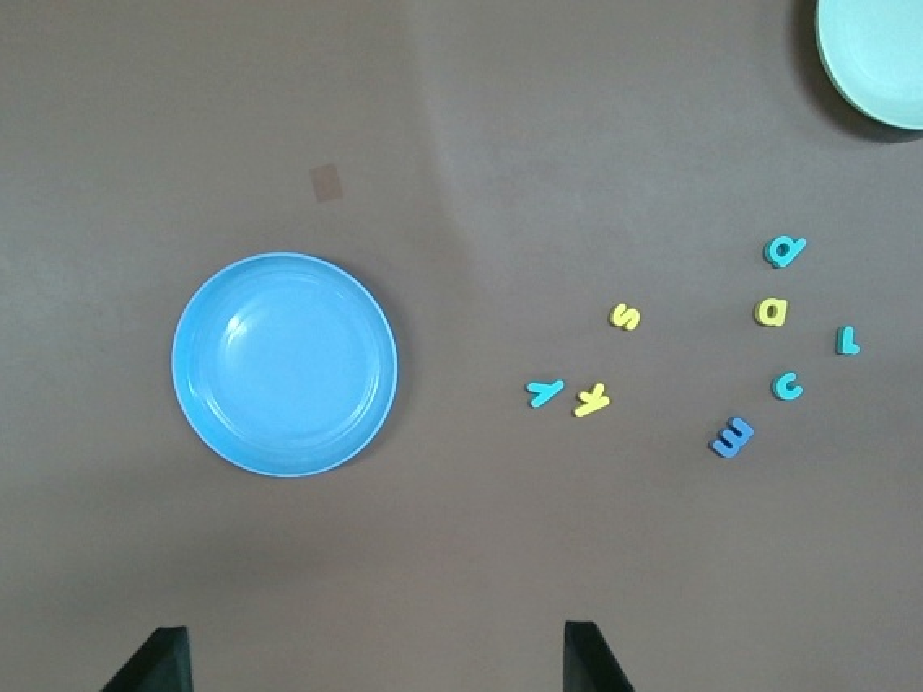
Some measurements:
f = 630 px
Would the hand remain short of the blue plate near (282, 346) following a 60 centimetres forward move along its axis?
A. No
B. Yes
A.
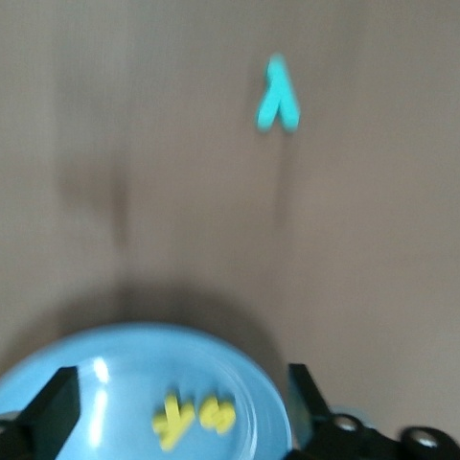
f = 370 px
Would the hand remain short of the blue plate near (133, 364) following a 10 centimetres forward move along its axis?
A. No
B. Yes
A.
